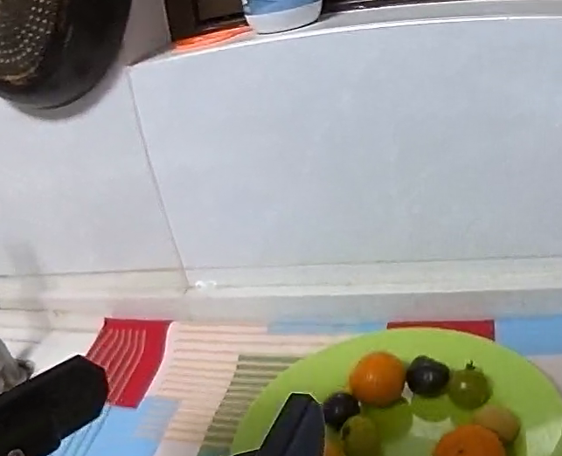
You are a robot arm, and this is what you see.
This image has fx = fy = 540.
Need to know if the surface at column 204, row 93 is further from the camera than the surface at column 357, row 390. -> Yes.
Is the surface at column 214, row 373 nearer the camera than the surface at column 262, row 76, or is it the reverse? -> The surface at column 262, row 76.
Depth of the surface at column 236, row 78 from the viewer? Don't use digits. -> Thirty-nine centimetres.
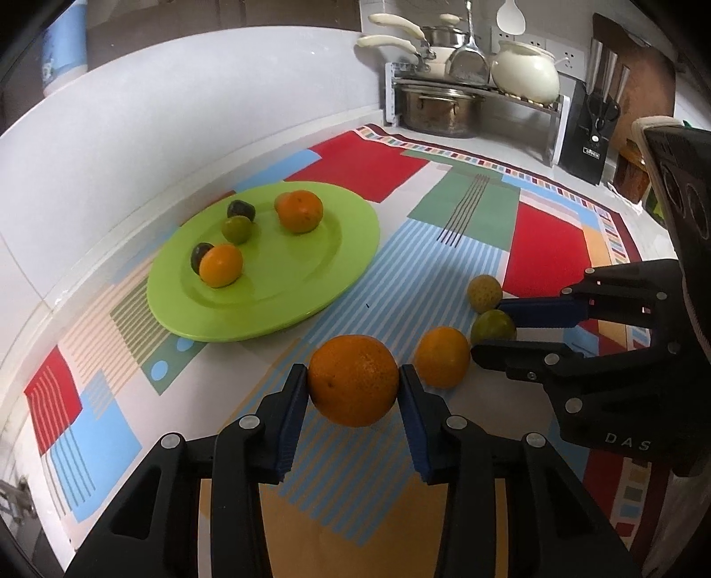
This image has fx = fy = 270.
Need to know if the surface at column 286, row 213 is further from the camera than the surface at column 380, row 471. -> Yes.
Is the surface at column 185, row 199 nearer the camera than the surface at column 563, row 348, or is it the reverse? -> The surface at column 563, row 348.
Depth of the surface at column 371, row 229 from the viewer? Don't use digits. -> Twenty-two centimetres.
